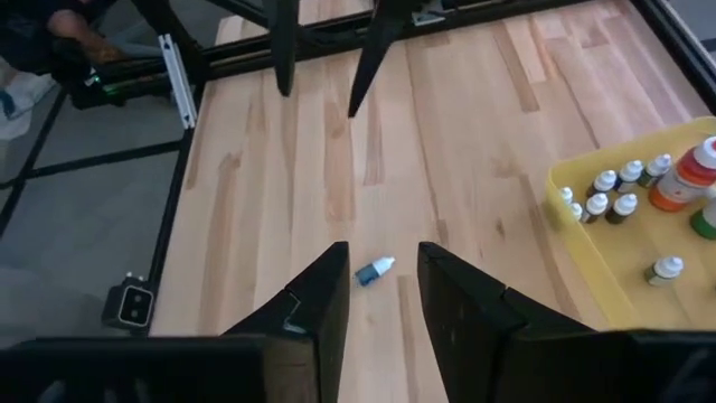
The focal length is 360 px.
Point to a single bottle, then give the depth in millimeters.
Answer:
(666,269), 338 millimeters

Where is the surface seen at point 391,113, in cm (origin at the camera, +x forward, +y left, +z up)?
(55.1, -5.4, 12.8)

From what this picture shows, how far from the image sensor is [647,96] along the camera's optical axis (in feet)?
1.551

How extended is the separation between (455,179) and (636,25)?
373 mm

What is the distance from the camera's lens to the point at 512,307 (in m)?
0.068

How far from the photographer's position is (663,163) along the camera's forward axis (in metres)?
0.380

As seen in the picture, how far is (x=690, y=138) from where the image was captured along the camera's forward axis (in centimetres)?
38.2

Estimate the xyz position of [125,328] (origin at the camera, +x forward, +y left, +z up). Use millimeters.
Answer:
(437, 277, -157)

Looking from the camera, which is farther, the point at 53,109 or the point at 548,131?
the point at 53,109

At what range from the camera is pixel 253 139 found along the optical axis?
585 millimetres

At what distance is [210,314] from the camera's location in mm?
453

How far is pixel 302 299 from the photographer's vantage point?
0.232ft

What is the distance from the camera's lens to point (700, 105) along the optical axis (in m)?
0.451

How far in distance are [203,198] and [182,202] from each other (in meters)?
0.034

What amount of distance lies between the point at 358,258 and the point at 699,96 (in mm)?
477

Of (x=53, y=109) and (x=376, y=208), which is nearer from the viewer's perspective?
(x=376, y=208)

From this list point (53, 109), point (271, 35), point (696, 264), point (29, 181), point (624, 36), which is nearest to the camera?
point (271, 35)

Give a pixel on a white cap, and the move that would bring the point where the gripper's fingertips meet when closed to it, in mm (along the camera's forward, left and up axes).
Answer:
[384, 264], offset (315, -23, -58)

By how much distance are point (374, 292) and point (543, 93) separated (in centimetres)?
36.4
